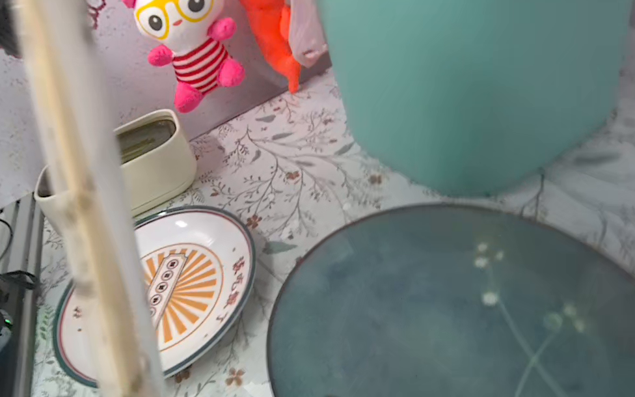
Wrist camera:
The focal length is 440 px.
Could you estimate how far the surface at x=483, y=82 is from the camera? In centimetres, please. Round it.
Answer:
roughly 35 centimetres
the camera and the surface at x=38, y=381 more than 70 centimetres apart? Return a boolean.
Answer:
false
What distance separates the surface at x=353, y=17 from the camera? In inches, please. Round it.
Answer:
roughly 15 inches
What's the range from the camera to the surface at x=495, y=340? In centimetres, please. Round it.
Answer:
roughly 31 centimetres
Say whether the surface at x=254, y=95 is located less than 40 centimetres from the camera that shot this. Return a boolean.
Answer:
false
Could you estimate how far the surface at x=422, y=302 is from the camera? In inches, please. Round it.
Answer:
roughly 13 inches
